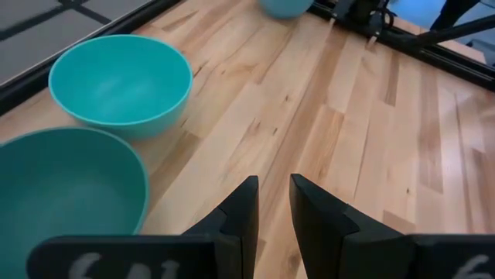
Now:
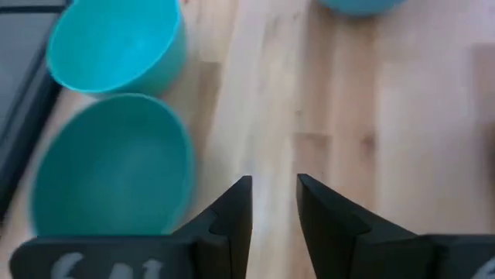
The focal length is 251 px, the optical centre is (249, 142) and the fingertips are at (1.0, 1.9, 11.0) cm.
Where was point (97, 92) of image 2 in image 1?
[81, 119]
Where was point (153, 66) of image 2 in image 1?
[149, 121]
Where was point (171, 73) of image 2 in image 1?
[154, 131]
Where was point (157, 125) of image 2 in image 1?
[118, 170]
